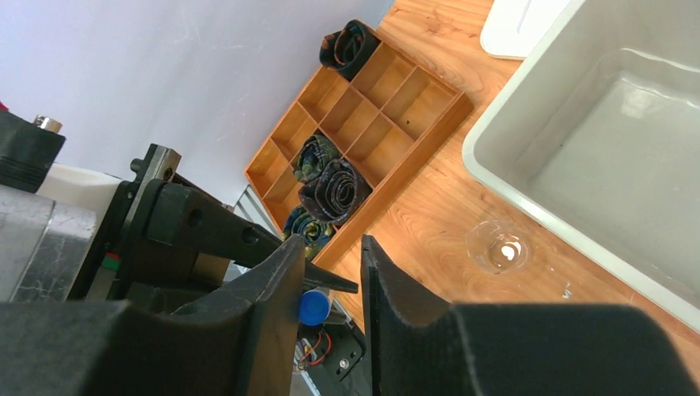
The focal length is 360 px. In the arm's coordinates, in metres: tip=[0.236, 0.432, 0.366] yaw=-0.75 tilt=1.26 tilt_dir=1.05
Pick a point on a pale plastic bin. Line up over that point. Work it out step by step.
Pale plastic bin: pixel (582, 144)
Where the gripper would land: (510, 287)
Error right in the picture ≈ 0.100 m
Error up in the picture ≈ 0.154 m
Picture right, in the arm's axes = (cos(yaw), sin(yaw)) = (cos(-0.75), sin(-0.75)) = (0.732, -0.682)
Picture up, in the arm's axes = (-sin(yaw), cos(yaw)) = (0.682, 0.732)
Move = error right × picture right + error up × picture up = 0.100 × (0.732, -0.682) + 0.154 × (0.682, 0.732) = (0.178, 0.045) m
Target = tip + move = (0.236, 0.432) + (0.178, 0.045) = (0.414, 0.477) m
Distance to move = √(0.178² + 0.045²) = 0.184 m
Lined up before the move (within 0.02 m)? 0.184 ≥ 0.02, so no
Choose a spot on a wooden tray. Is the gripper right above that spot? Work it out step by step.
Wooden tray: pixel (390, 115)
Where the gripper would land: (510, 287)
Error right in the picture ≈ -0.130 m
Error up in the picture ≈ 0.257 m
Picture right, in the arm's axes = (cos(yaw), sin(yaw)) = (cos(-0.75), sin(-0.75)) = (0.732, -0.682)
Picture up, in the arm's axes = (-sin(yaw), cos(yaw)) = (0.682, 0.732)
Move = error right × picture right + error up × picture up = -0.130 × (0.732, -0.682) + 0.257 × (0.682, 0.732) = (0.080, 0.277) m
Target = tip + move = (0.236, 0.432) + (0.080, 0.277) = (0.316, 0.709) m
Distance to move = √(0.080² + 0.277²) = 0.288 m
Lined up (within 0.02 m)? 0.288 ≥ 0.02, so no
